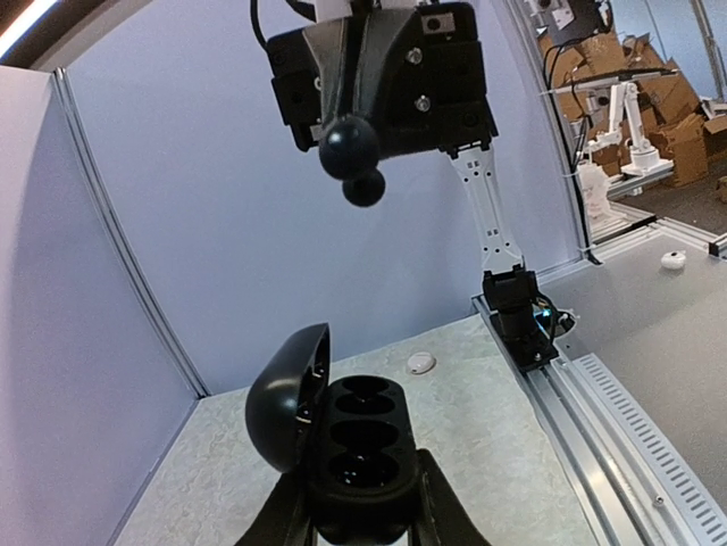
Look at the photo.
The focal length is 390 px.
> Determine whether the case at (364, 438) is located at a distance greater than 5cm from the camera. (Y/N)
Y
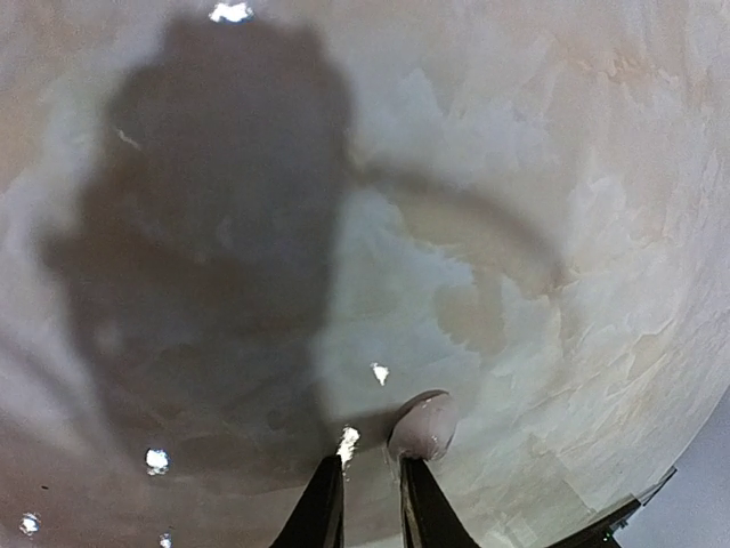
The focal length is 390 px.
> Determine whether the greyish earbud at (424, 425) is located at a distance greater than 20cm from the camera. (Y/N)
N
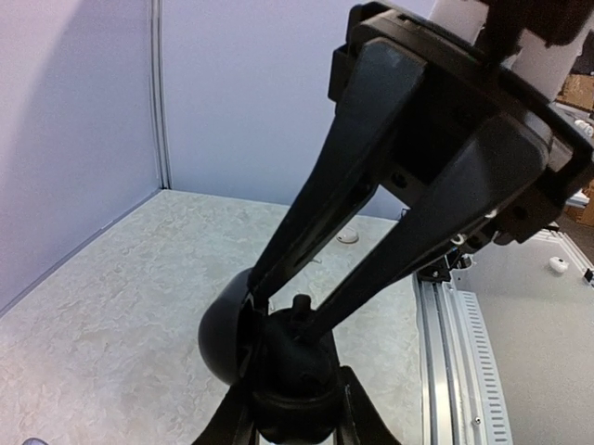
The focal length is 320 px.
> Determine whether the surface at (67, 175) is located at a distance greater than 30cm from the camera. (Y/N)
Y
